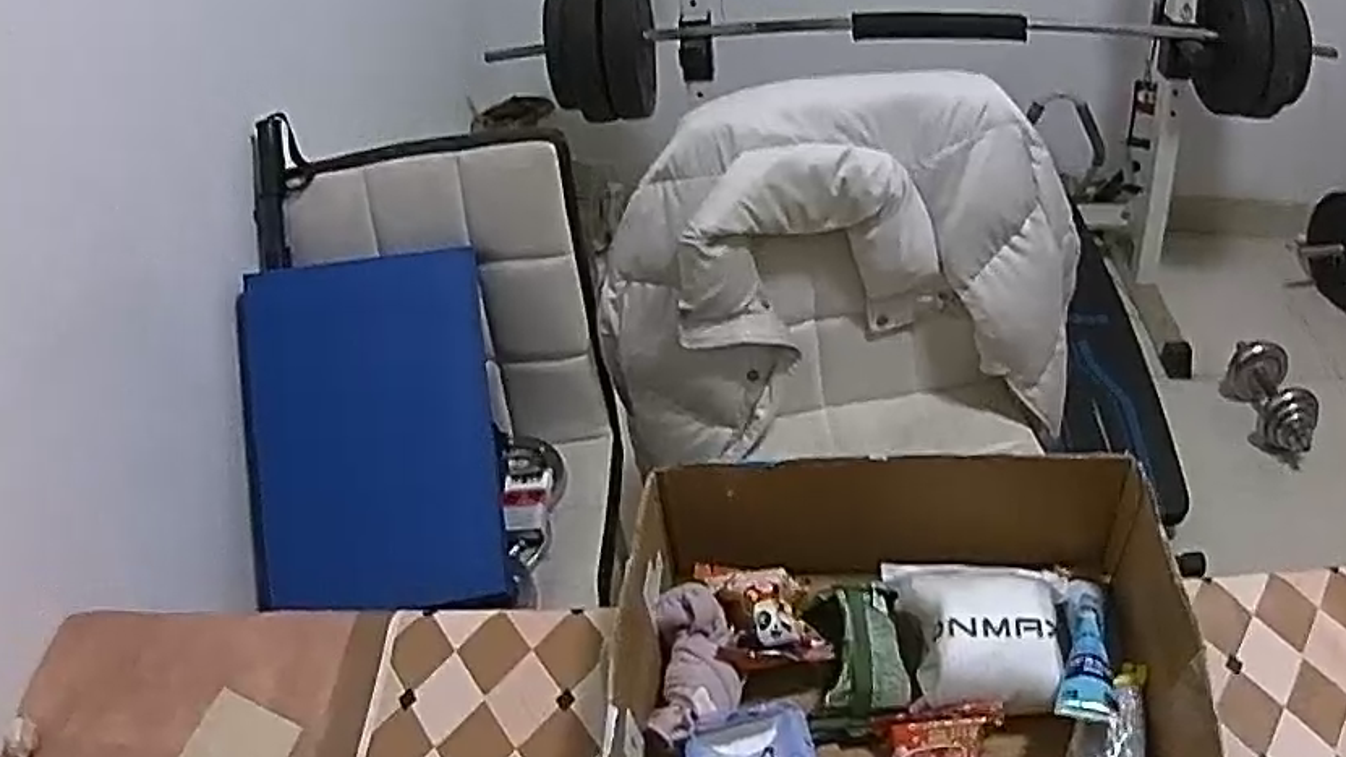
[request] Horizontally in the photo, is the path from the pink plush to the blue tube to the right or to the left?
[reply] right
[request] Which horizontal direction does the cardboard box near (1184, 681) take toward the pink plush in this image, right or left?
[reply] left
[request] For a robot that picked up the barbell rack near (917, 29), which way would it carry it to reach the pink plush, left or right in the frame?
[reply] left
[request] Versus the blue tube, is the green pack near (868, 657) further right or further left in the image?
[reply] left
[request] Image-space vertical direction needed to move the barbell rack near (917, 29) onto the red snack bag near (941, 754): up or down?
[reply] down
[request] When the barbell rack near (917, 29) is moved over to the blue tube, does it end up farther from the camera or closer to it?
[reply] closer
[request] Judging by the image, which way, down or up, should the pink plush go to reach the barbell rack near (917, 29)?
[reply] up
